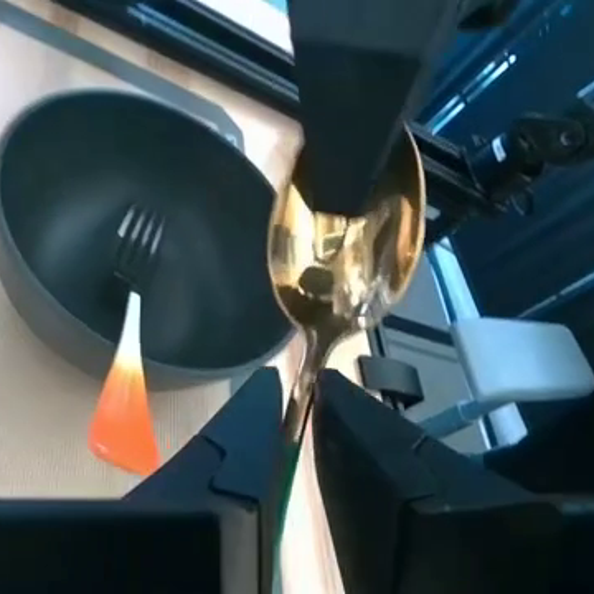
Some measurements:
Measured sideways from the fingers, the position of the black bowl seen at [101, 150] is 3.4 in left.
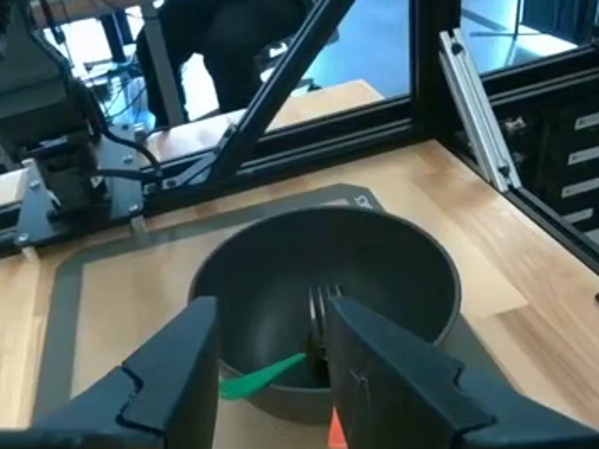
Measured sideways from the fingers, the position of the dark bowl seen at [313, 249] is 1.9 in right.
